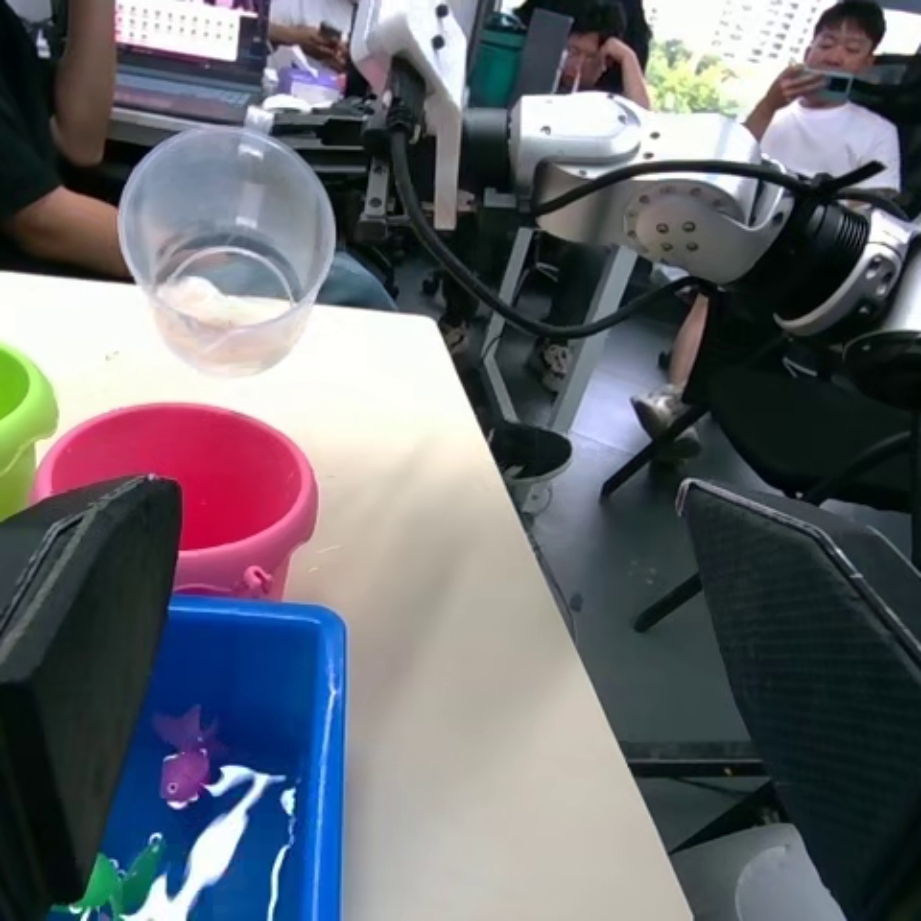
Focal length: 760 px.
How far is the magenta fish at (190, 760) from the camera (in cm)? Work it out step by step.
Actual span ≈ 3.0 cm
Opposite edges: (185, 714), (195, 801)
Span in pixels = √((195 − 185)² + (801 − 714)²) = 88 px
Distance = focal length × actual span / span in pixels = 760 × 3.0 / 88 = 25.9 cm
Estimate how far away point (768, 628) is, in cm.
7.8
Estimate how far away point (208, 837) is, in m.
0.253
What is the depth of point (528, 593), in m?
0.424
